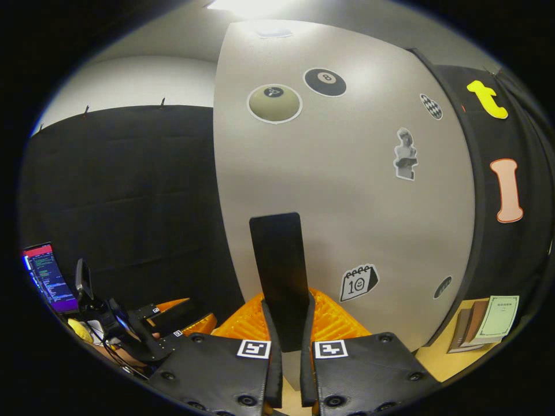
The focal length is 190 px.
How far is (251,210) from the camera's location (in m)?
0.148

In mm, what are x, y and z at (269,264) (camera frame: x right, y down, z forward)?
(-5, 40, 110)

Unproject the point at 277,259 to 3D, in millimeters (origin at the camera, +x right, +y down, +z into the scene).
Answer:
(0, 36, 110)

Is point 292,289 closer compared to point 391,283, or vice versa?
point 292,289

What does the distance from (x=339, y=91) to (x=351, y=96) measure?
1.4cm

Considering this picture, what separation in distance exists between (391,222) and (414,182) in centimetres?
5.9

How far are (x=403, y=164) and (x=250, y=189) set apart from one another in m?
0.158

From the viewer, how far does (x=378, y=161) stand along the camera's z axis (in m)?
0.155

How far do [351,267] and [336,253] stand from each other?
2.3cm

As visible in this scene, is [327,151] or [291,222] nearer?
[291,222]

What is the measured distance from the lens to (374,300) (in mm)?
152

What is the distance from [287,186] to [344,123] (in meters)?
0.092

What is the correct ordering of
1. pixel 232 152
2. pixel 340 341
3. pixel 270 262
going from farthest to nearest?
pixel 232 152 → pixel 270 262 → pixel 340 341

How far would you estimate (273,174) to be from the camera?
15.3 cm

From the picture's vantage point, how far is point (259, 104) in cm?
15.2

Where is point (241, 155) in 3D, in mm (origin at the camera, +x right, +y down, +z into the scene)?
(-31, -51, 149)

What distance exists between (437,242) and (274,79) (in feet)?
0.930

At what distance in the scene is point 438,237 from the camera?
0.155 metres

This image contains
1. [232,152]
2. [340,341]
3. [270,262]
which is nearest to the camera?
[340,341]

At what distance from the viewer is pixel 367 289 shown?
15.2 centimetres

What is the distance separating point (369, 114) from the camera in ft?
0.510

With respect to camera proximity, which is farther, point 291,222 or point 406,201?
point 406,201

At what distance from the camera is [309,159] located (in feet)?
0.509
